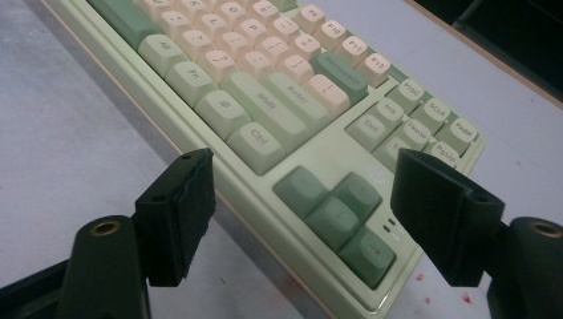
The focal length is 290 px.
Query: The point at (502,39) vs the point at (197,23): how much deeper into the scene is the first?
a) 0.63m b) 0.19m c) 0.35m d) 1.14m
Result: d) 1.14m
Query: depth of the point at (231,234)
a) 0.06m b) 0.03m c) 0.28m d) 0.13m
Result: d) 0.13m
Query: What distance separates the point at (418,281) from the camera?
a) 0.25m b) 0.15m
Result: b) 0.15m
